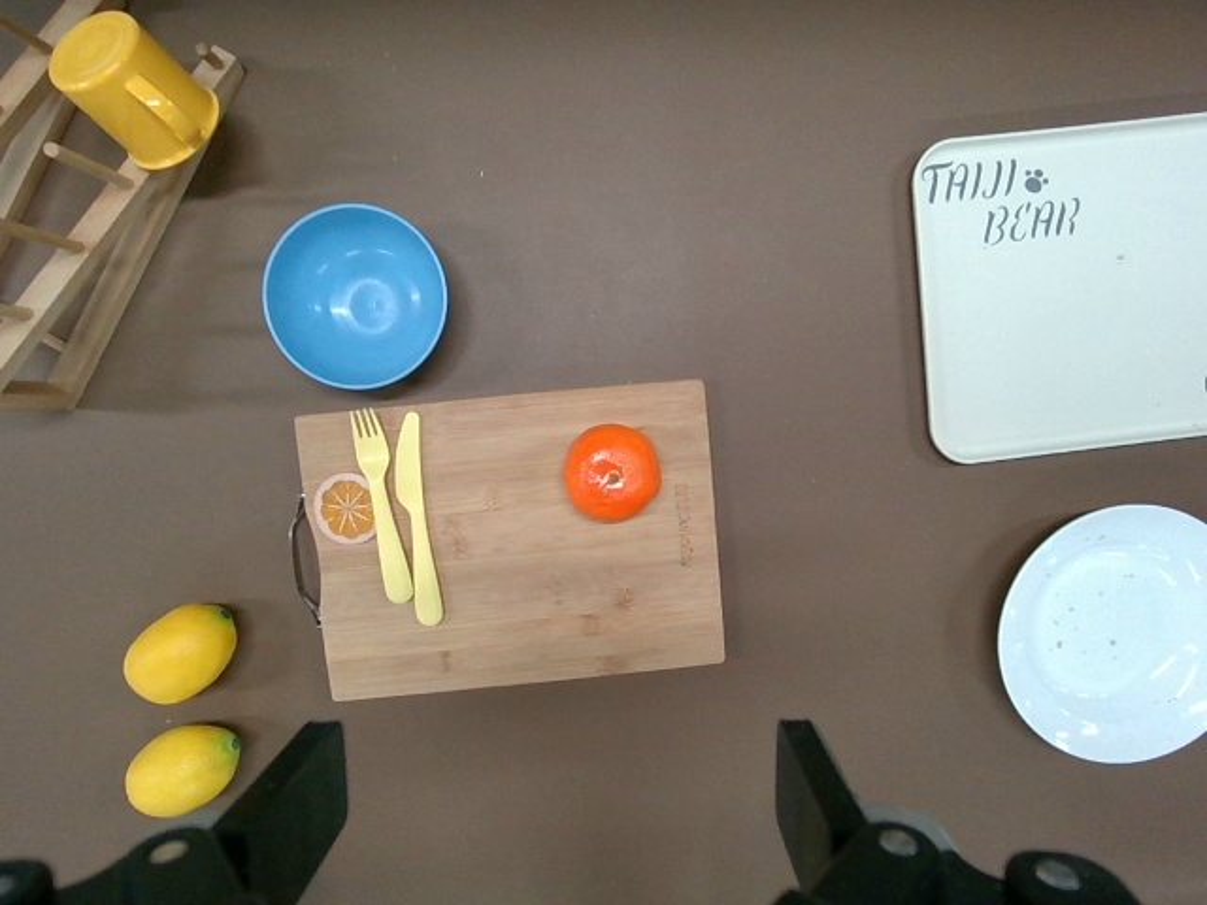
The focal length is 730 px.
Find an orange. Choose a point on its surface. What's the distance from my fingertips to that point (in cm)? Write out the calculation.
Where the fingertips would meet: at (563, 736), depth ≈ 16.4 cm
Orange: at (613, 470), depth ≈ 53.7 cm
Ahead = object depth - fingertip depth = 53.7 - 16.4 = 37.3 cm
Right of the fingertips ≈ 1.3 cm
Down from the fingertips ≈ -5.5 cm
Total distance = sqrt(ahead^2 + right^2 + down^2) = sqrt(37.3^2 + 1.3^2 + (-5.5)^2) = 37.7 cm
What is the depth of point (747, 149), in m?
0.591
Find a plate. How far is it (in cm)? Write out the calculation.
Pixel: (1104, 613)
Edges: (1102, 510), (1102, 760)
Size in pixels = 760 - 510 = 250 px
Physical size ≈ 22.0 cm
Distance = focal length * physical size / size in pixels = 730 * 22.0 / 250 = 64.2 cm
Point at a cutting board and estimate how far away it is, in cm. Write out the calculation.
Pixel: (555, 594)
Edges: (318, 558), (714, 521)
Size in pixels = sqrt((714 - 318)^2 + (558 - 521)^2) = 398 px
Physical size ≈ 32.4 cm
Distance = focal length * physical size / size in pixels = 730 * 32.4 / 398 = 59.4 cm
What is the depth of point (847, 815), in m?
0.114
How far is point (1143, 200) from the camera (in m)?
0.604
